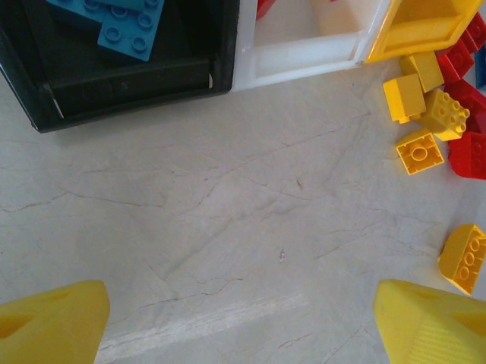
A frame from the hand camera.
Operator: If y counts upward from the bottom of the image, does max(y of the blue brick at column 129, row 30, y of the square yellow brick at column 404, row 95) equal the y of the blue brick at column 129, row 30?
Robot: yes
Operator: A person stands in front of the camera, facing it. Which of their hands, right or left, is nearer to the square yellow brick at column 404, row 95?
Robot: left
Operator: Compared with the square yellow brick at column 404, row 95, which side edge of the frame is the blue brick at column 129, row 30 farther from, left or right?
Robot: right
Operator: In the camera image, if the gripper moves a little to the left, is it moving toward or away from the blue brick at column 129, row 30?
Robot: toward
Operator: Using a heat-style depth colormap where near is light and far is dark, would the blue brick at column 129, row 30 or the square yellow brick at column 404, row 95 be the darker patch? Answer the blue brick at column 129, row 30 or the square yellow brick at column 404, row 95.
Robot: the square yellow brick
